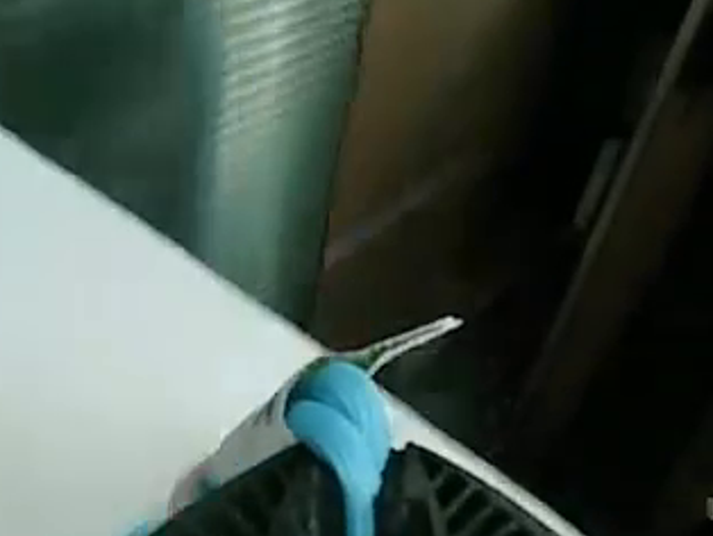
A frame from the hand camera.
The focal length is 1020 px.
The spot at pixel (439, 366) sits 190 cm from the camera.
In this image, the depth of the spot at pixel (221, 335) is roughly 57 cm.
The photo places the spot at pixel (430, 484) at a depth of 13 cm.
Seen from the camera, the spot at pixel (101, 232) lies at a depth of 62 cm.
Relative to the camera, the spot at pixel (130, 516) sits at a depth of 47 cm.
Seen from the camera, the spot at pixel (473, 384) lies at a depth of 188 cm.
